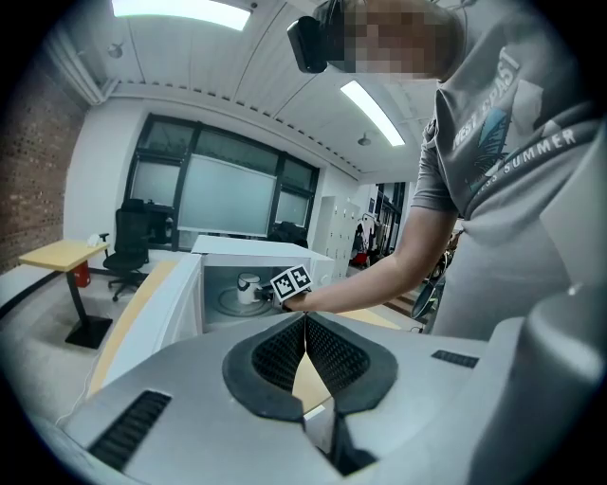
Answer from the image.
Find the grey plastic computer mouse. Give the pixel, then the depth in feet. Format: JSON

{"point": null, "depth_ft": null}

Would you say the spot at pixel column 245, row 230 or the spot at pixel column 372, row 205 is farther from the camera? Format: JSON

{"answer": "spot at pixel column 372, row 205"}

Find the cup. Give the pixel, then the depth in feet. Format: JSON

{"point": [248, 286], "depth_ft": 1.4}

